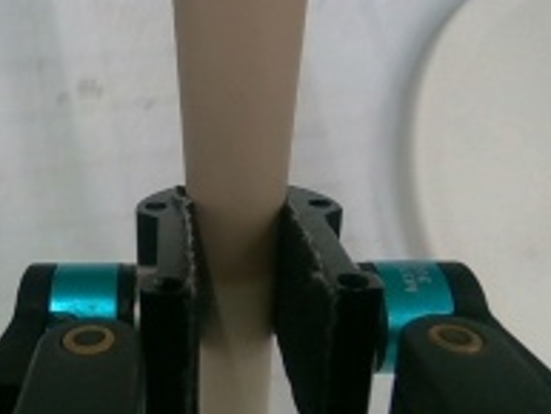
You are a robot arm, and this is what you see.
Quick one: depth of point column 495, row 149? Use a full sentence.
The distance from the camera to point column 495, row 149 is 9.0in.
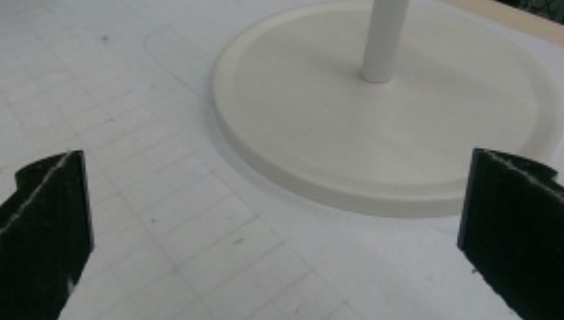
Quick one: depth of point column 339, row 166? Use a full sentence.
The distance from the camera to point column 339, row 166 is 9.3in.
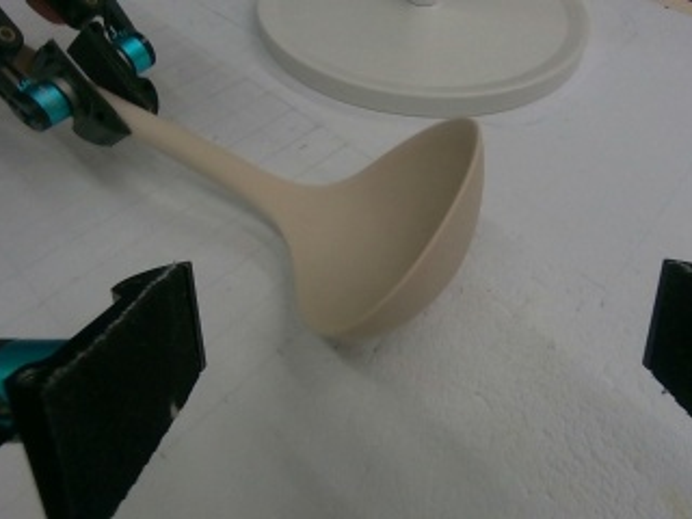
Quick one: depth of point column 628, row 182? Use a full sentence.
The distance from the camera to point column 628, row 182 is 8.4in.
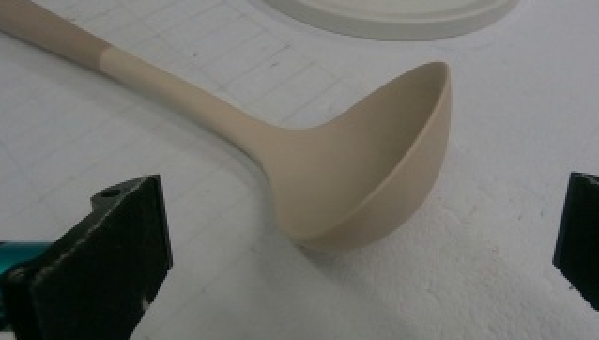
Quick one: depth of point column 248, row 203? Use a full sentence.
The distance from the camera to point column 248, row 203 is 6.8in.
